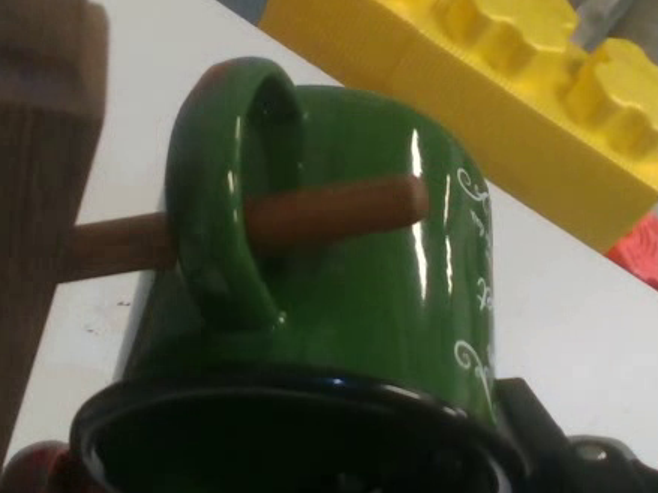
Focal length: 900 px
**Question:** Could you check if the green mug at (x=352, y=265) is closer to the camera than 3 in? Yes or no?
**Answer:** No.

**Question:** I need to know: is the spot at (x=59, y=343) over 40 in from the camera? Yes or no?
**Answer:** No.

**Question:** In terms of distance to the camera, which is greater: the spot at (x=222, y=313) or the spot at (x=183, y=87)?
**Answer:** The spot at (x=183, y=87).

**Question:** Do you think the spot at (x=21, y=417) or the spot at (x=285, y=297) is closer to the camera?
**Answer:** The spot at (x=285, y=297).

